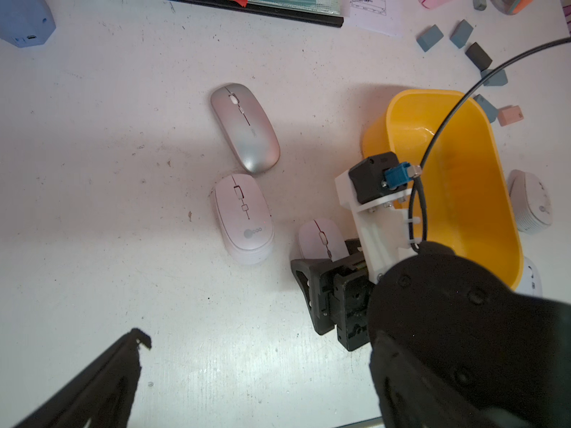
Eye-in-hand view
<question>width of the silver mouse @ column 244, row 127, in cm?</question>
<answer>5.8 cm.</answer>
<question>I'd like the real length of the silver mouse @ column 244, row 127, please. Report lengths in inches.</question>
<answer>4.4 in.</answer>
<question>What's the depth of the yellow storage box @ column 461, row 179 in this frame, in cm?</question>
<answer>35.4 cm.</answer>
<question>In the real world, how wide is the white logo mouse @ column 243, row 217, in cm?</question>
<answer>5.8 cm.</answer>
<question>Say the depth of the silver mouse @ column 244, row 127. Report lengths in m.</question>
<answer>0.297 m.</answer>
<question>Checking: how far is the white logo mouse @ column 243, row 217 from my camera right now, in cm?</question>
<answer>26.4 cm.</answer>
